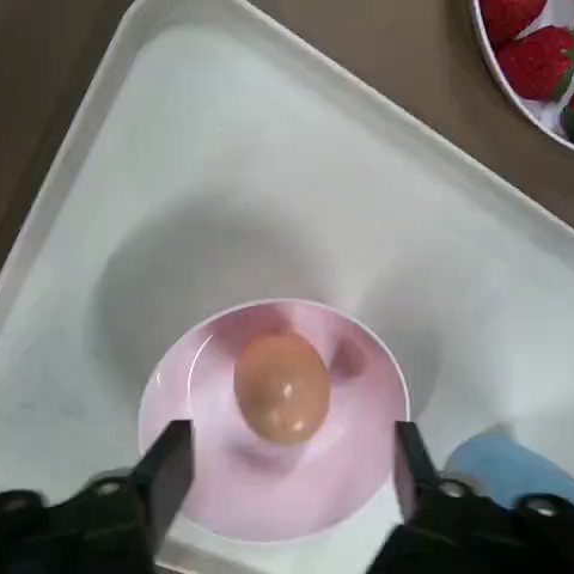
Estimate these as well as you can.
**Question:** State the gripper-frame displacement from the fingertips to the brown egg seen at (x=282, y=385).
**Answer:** Left: 0.008m, up: 0.006m, forward: 0.042m

